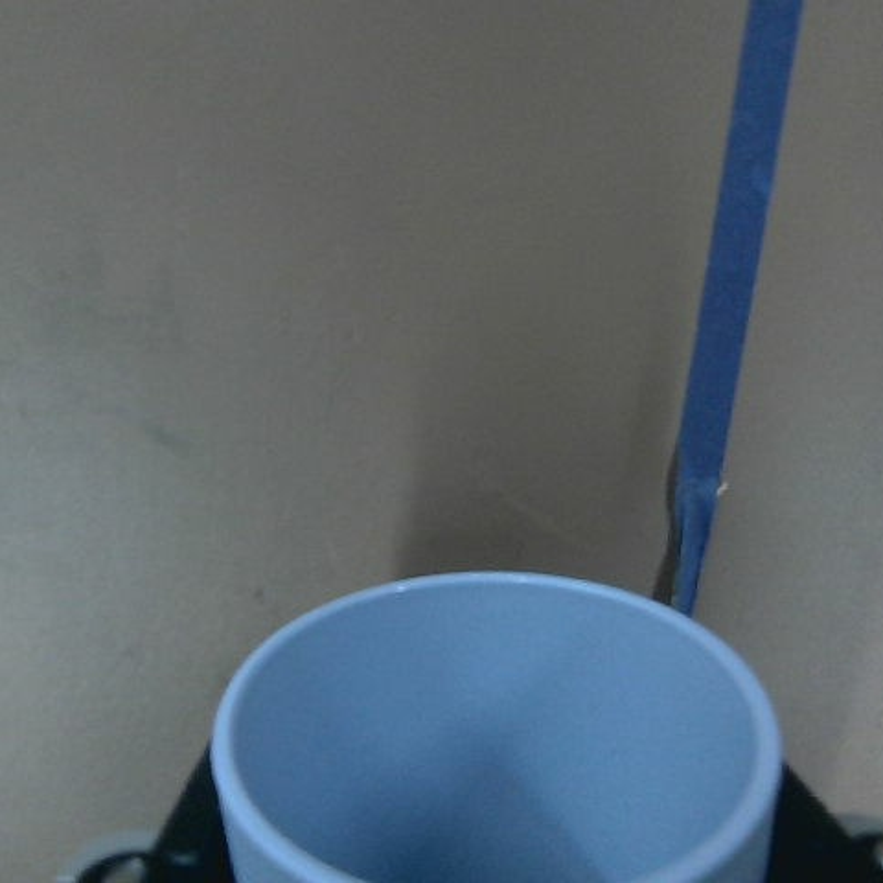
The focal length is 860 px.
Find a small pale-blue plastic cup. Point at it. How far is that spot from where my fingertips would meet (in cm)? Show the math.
Where the fingertips would meet: pixel (476, 749), depth ≈ 16.0 cm
Small pale-blue plastic cup: pixel (453, 727), depth ≈ 15.1 cm
Forward = object depth - fingertip depth = 15.1 - 16.0 = -0.9 cm
Right of the fingertips ≈ -0.5 cm
Down from the fingertips ≈ -0.7 cm
Straight-line distance = √(forward² + right² + down²) = √((-0.9)² + (-0.5)² + (-0.7)²) = 1.2 cm
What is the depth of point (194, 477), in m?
0.18
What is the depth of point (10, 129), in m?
0.17
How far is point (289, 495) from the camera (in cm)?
18.6
